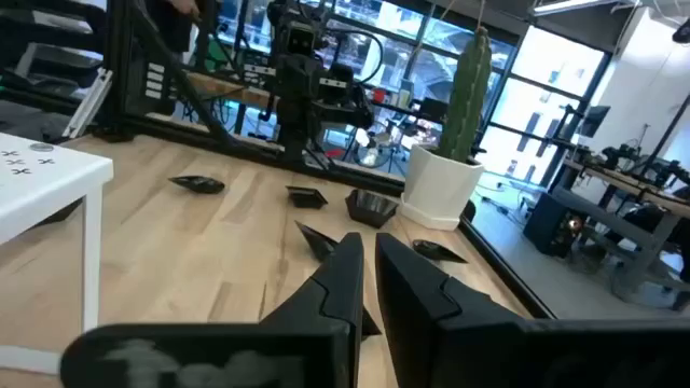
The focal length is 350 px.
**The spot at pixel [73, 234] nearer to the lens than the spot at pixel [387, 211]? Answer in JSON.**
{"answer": true}

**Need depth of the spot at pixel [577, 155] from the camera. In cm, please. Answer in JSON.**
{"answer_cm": 373.7}

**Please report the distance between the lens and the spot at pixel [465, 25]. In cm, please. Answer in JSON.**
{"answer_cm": 397.7}

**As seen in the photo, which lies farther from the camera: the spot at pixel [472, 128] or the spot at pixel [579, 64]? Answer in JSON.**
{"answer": "spot at pixel [579, 64]"}

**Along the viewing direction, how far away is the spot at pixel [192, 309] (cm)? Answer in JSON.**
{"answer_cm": 31.6}

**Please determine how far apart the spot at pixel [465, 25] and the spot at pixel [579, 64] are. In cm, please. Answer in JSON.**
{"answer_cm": 152.5}

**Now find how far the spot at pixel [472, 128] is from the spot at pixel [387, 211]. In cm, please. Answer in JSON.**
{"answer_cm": 23.7}

